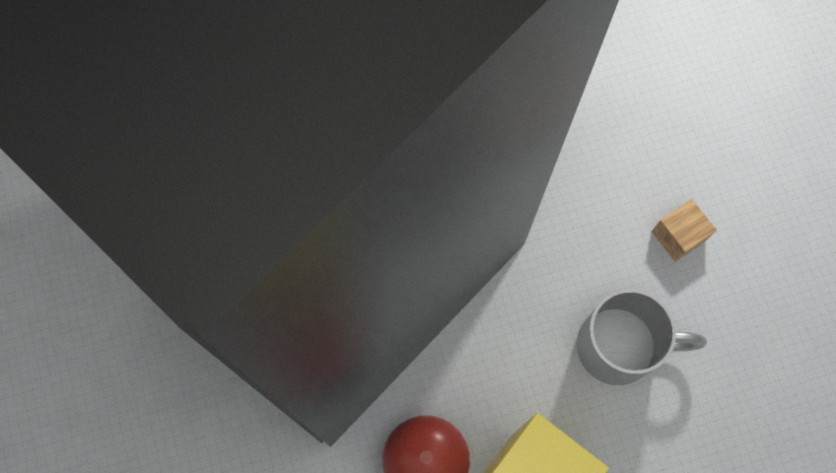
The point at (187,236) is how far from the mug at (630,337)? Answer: approx. 642 mm
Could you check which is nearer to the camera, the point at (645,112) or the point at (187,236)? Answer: the point at (187,236)
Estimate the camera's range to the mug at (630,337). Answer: approx. 938 mm
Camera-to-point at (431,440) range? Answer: approx. 843 mm
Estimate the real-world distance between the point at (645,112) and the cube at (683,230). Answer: approx. 148 mm
